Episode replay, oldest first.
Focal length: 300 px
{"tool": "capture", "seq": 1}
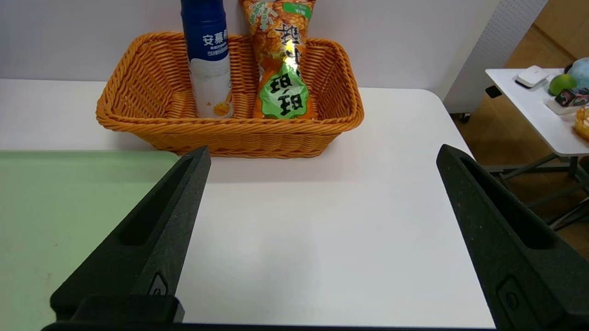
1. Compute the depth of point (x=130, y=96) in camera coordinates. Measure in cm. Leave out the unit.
36.5
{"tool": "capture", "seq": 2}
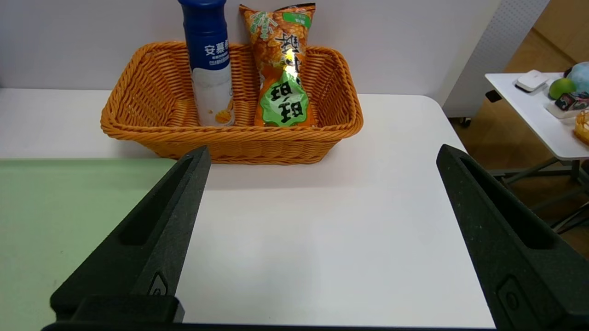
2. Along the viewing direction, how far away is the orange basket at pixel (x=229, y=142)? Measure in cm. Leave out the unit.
34.6
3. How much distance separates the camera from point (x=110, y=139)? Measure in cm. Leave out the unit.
42.1
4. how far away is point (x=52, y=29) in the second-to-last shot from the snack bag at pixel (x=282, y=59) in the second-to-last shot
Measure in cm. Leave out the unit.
33.3
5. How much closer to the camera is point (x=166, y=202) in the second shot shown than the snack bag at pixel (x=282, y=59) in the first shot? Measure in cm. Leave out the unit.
26.5
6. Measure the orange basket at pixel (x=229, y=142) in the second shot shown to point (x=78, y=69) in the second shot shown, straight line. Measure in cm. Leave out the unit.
31.2
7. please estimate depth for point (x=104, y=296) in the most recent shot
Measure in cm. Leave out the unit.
6.6
